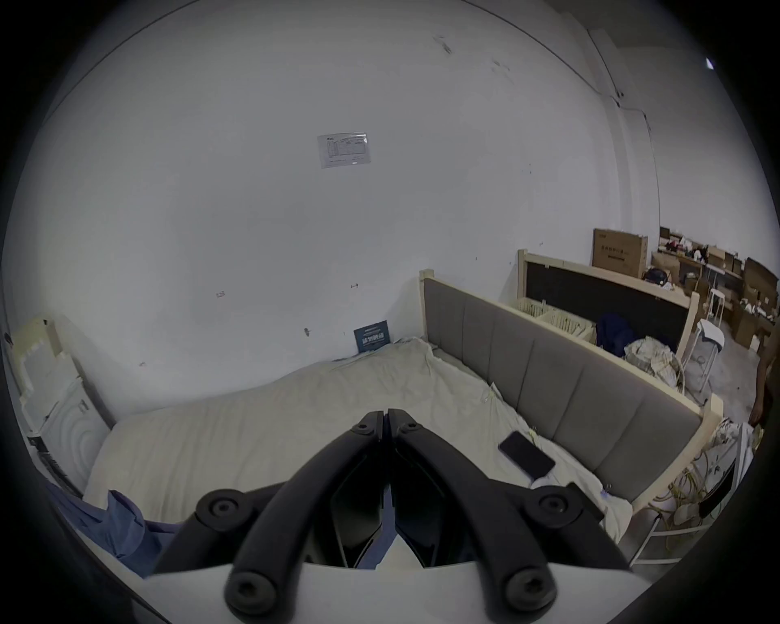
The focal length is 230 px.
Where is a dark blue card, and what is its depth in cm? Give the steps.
Location: (372, 336)
Edge pixels: (356, 342), (388, 332)
Apparent span = sqrt((388 - 356)^2 + (342 - 332)^2) = 34 px
Physical span ≈ 17.4 cm
Distance = focal length * physical span / apparent span = 230 * 17.4 / 34 = 117.7 cm
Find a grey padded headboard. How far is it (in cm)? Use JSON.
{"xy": [545, 391], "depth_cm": 49.5}
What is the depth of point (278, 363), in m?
1.022
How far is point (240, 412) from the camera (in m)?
0.776
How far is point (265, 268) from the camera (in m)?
0.885
